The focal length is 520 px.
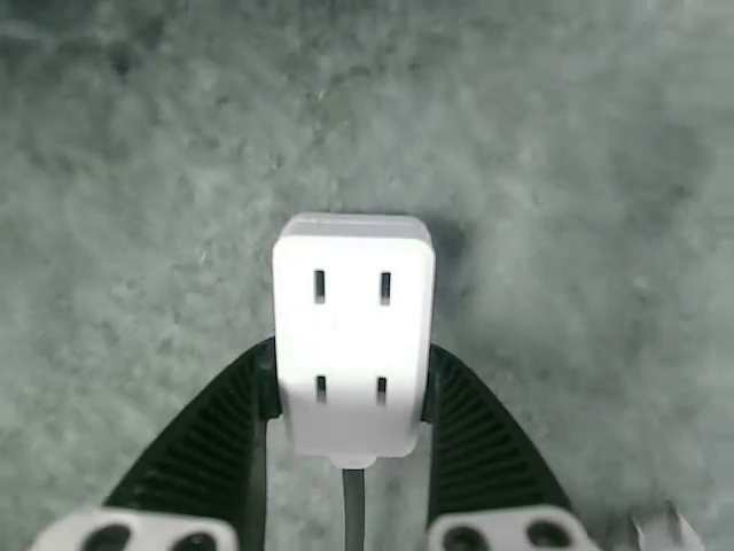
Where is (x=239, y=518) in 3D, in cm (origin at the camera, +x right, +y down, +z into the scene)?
(-2.2, 3.8, 8.2)

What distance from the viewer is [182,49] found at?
0.11 m

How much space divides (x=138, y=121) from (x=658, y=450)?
0.527 ft

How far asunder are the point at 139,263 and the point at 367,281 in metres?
0.06

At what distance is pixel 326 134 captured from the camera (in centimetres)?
11.6

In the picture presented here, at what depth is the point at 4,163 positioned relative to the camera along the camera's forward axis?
0.12 meters

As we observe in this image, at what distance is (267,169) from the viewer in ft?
0.39

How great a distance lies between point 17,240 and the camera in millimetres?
123

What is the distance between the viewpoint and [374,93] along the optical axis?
113 millimetres

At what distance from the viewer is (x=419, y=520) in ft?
0.51

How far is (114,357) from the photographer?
0.14 m

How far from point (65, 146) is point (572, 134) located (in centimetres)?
11.3

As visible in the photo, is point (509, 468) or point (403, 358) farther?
point (403, 358)

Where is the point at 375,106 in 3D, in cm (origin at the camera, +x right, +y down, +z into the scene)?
(-0.1, -3.7, 11.4)

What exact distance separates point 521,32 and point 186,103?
73mm

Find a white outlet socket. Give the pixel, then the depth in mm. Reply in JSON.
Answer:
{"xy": [353, 327], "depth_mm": 106}

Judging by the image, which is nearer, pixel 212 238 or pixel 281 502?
pixel 212 238
